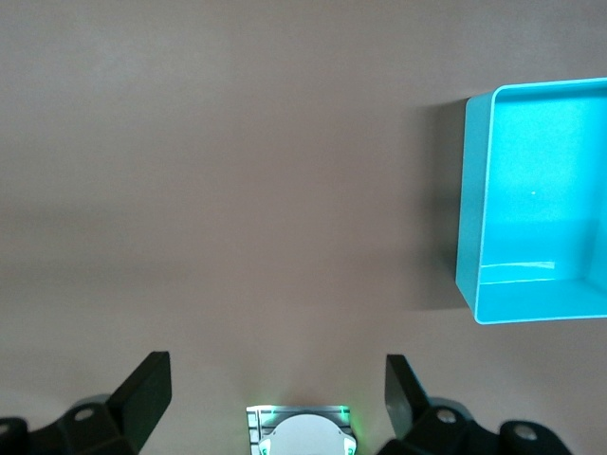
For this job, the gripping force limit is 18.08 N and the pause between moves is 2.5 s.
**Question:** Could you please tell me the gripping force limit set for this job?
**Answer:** 18.08 N

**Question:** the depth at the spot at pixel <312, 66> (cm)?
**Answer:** 51.4 centimeters

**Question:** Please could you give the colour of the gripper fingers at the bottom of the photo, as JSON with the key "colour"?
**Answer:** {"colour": "black"}

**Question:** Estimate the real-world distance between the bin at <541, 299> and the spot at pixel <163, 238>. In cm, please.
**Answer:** 60.8 centimeters

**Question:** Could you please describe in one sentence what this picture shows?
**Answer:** An empty blue plastic bin sits at the right on a plain greyish-brown surface, with dark gripper parts and a pale rounded piece with greenish lights along the bottom edge.

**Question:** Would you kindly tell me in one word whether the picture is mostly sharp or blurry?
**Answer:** Sharp

